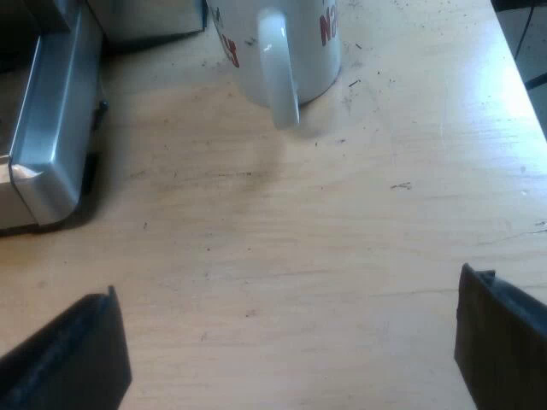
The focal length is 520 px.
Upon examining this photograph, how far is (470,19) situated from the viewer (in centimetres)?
38.8

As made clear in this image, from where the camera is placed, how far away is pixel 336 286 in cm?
29.5

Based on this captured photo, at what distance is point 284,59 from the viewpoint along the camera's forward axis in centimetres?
29.2

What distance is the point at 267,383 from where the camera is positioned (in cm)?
27.4

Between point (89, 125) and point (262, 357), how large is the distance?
0.680ft

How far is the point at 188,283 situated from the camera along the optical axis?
0.314m

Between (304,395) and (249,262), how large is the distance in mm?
84

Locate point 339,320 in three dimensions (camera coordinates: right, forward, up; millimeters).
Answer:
(32, 284, -58)

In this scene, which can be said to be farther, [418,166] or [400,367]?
[418,166]

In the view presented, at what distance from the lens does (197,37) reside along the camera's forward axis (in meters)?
0.431

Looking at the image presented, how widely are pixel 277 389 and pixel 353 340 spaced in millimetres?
47

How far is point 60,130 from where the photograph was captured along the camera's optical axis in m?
0.331

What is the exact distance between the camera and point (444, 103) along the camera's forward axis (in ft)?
1.151

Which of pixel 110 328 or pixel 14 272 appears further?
pixel 14 272

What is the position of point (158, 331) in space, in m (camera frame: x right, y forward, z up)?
(-0.070, 0.300, -0.067)

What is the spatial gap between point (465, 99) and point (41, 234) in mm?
297

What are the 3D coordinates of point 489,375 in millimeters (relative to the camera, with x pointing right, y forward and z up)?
(39, 98, -30)

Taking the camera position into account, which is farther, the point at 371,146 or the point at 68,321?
the point at 371,146

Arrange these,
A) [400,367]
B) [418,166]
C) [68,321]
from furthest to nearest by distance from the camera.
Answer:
[418,166], [400,367], [68,321]

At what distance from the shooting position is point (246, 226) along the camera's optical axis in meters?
0.327

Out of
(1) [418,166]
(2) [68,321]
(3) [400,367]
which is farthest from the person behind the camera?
(1) [418,166]

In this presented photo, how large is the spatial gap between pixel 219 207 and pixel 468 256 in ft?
0.507

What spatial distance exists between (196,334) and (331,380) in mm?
80
